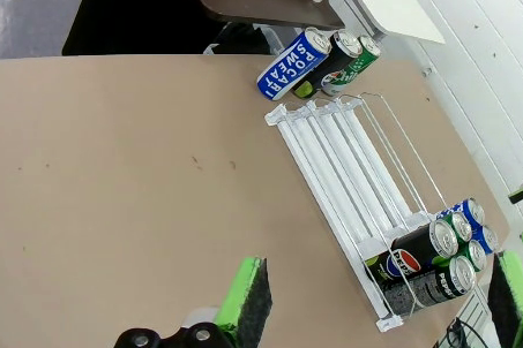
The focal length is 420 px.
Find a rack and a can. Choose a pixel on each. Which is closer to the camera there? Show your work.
Rack: pixel (337, 140), depth: about 73.3 cm
Can: pixel (309, 48), depth: about 61.8 cm
Depths: 61.8 < 73.3
Closer to the camera: can
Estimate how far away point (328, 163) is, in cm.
68.4
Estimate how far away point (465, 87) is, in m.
2.022
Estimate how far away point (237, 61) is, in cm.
66.8
